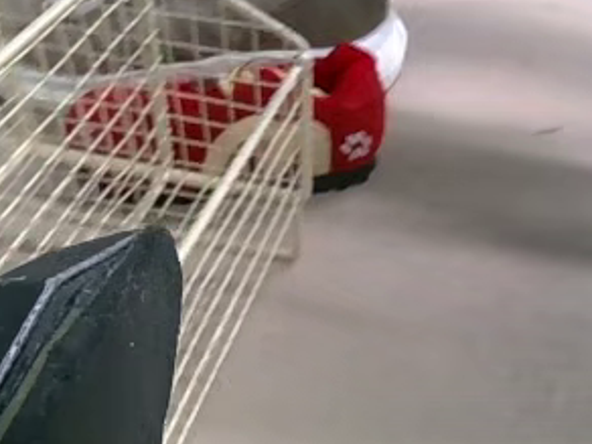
Q: Give me the range from the camera to the surface at (497, 378). No need to be exact.
A: about 31 cm
Q: What's the z-distance of the surface at (290, 252) from the camera? No need to be exact.
A: about 37 cm
Q: In this picture, how far from the camera is the surface at (402, 420)? No need to be exact.
A: about 30 cm
Q: What's the depth to the surface at (219, 78)? No need to be exact.
A: about 34 cm
Q: Is the surface at (400, 39) nearer the camera than the surface at (5, 173), or is it the reverse?
A: the surface at (5, 173)
Q: Please report the distance between the lens and the surface at (386, 69). No need to be exact.
A: about 44 cm
